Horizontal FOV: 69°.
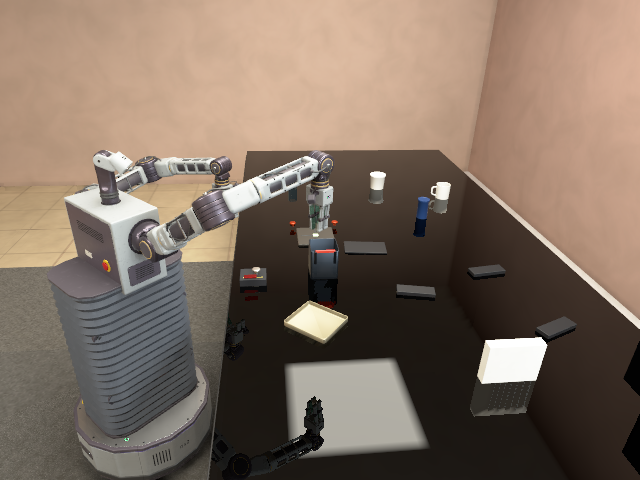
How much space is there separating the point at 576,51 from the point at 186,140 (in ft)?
12.255

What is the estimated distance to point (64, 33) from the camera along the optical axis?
447.7 centimetres

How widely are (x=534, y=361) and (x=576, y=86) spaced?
9.208 feet

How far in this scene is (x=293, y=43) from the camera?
15.506 feet

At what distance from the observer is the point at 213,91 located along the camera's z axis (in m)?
4.860

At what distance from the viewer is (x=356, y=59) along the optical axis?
191.32 inches

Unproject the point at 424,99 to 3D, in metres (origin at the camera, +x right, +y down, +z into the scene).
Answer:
(1.146, -1.541, 5.125)

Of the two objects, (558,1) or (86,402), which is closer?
(86,402)

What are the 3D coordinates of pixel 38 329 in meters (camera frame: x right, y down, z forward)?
(-1.773, 0.564, 2.944)

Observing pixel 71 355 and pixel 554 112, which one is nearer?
pixel 71 355

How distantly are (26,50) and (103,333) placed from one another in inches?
160.89

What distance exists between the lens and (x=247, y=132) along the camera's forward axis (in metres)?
5.093

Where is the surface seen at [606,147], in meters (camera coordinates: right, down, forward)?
(2.000, -0.646, 3.263)

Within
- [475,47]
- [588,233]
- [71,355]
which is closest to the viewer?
[71,355]

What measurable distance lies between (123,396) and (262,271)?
2.529 feet

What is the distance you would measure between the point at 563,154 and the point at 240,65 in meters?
3.144

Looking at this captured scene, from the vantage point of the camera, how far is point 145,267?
5.707 feet

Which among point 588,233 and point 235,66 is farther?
point 235,66

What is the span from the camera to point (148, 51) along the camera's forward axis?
182.04 inches

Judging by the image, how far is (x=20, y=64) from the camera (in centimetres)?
456.1

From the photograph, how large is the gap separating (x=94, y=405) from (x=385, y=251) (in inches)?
59.21

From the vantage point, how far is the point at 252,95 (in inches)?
193.66

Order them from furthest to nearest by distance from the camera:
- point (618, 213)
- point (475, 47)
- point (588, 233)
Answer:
point (475, 47) → point (588, 233) → point (618, 213)
